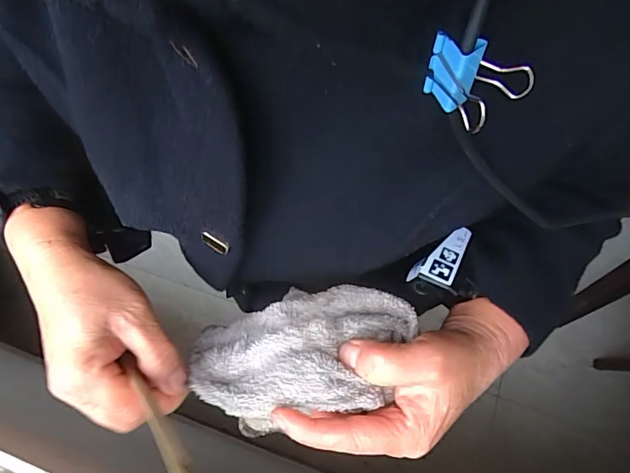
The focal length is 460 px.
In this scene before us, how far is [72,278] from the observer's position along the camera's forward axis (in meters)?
0.268

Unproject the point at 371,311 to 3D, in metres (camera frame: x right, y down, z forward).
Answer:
(0.036, 0.047, 0.289)

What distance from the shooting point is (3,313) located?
4.086 ft

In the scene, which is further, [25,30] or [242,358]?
[242,358]

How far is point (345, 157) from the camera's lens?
0.225m

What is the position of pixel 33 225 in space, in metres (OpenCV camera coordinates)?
(-0.176, -0.007, 0.285)

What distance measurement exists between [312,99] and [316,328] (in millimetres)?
130

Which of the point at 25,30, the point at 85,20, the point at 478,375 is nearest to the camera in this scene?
the point at 85,20

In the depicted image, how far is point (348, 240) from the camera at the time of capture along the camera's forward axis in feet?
0.852

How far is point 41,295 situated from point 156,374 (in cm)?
8.4

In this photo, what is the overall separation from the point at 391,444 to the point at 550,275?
0.524 feet

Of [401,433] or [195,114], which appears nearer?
[195,114]

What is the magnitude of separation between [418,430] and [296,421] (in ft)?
0.219

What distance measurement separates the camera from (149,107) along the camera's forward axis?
23.5 centimetres

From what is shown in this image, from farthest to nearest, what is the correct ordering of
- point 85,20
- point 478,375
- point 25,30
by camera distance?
point 478,375 → point 25,30 → point 85,20

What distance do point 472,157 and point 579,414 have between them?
1307 millimetres

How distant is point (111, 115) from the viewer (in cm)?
23.7

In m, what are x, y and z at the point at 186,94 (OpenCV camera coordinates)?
(-0.059, -0.065, 0.209)

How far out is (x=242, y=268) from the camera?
0.971 ft

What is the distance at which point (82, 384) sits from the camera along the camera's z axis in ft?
0.816

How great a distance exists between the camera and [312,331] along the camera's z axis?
0.266 m

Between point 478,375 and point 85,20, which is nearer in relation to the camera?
point 85,20

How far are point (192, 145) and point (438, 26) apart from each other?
13.1 cm
